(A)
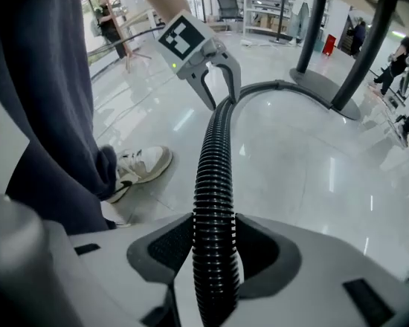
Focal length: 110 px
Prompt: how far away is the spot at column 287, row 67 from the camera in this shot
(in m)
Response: Estimated at 0.534 meters.

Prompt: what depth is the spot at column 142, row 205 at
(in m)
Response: Roughly 0.291 meters.

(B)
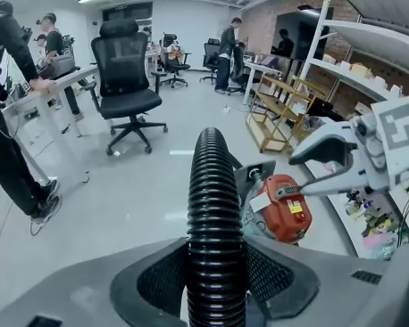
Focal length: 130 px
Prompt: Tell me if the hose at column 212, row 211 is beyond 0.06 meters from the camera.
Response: yep

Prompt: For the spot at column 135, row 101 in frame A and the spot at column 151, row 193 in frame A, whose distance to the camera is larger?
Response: The spot at column 135, row 101 in frame A is further away.

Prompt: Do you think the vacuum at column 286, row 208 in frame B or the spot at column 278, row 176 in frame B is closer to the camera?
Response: I'd say the vacuum at column 286, row 208 in frame B.

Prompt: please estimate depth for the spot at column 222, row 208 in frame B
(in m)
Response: Somewhere near 0.094 meters.

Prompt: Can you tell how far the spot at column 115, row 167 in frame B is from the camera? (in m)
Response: Approximately 1.067 meters.

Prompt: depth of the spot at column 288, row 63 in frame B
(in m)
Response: I'd estimate 1.602 meters.

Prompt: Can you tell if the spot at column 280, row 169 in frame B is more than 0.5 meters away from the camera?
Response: yep

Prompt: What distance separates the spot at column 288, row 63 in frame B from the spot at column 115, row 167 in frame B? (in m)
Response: About 2.640 meters, straight-line.

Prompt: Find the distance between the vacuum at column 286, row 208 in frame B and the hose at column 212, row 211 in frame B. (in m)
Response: About 0.488 meters apart.

